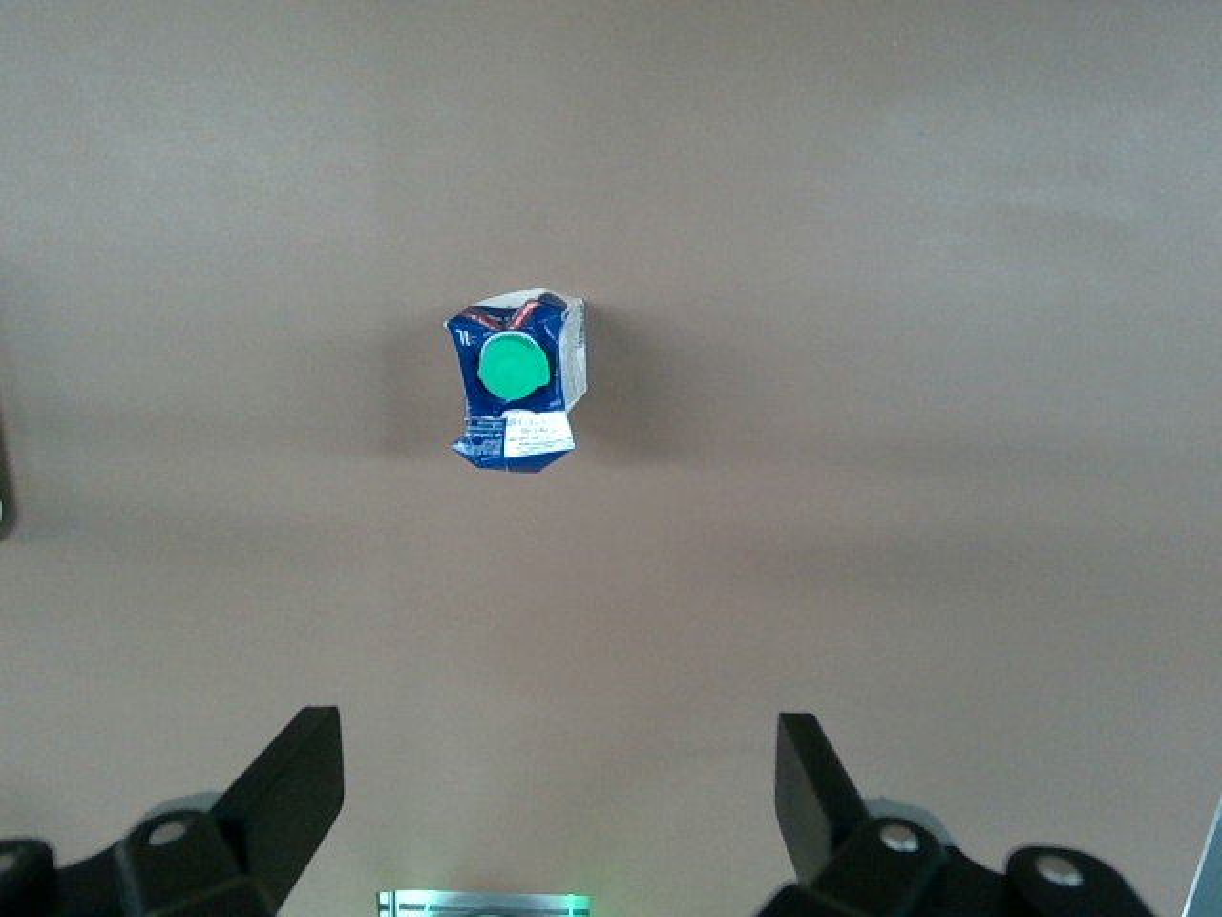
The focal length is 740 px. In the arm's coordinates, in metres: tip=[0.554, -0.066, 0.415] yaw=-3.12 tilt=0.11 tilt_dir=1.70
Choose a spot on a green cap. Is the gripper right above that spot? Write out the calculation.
Green cap: pixel (516, 367)
Where the gripper would land: (588, 416)
Gap right in the picture ≈ -0.032 m
Gap up in the picture ≈ 0.059 m
Picture right, in the arm's axes = (cos(yaw), sin(yaw)) = (cos(-3.12), sin(-3.12)) = (-1.000, -0.022)
Picture up, in the arm's axes = (-sin(yaw), cos(yaw)) = (0.022, -1.000)
Move = gap right × picture right + gap up × picture up = -0.032 × (-1.000, -0.022) + 0.059 × (0.022, -1.000) = (0.033, -0.058) m
New position = tip + move = (0.554, -0.066) + (0.033, -0.058) = (0.587, -0.124) m
Length of the move = √(0.033² + (-0.058)²) = 0.067 m
Lined up (within 0.02 m)? 0.067 ≥ 0.02, so no
